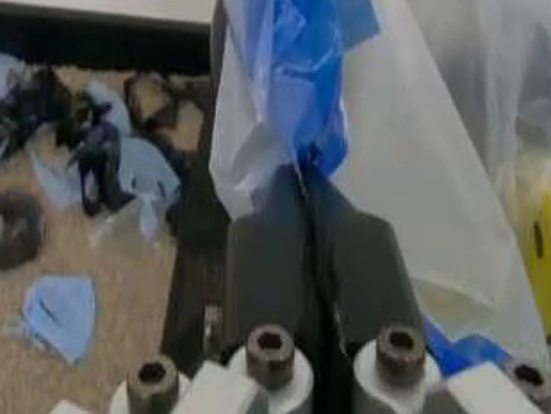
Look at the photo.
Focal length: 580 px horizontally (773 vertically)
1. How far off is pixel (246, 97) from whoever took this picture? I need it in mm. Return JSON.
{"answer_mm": 150}
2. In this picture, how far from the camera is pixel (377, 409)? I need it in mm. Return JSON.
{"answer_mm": 83}
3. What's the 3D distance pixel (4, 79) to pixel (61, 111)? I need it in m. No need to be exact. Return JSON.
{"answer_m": 0.06}
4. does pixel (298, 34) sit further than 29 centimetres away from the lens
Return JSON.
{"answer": false}
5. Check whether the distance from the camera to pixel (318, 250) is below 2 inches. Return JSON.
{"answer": false}
